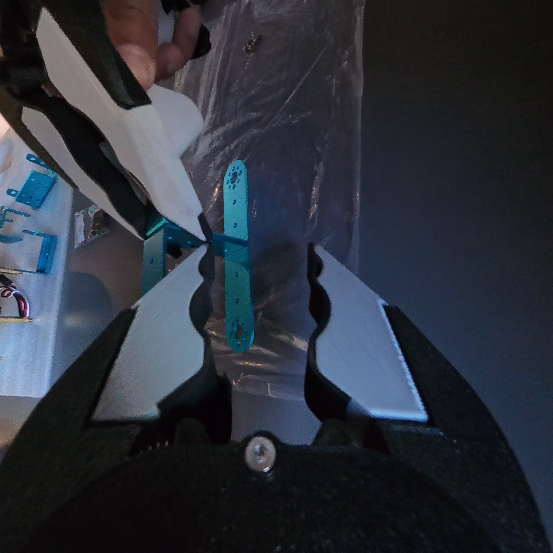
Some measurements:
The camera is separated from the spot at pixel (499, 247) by 13.3 cm.
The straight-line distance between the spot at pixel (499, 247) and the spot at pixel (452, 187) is 3.6 cm.
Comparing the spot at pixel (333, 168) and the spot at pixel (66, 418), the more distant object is the spot at pixel (333, 168).
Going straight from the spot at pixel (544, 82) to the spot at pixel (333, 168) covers 10.1 cm.
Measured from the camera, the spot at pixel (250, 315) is 16.9 cm away.
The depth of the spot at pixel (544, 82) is 13.5 cm.
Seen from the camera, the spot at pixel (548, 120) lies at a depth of 13.2 cm.
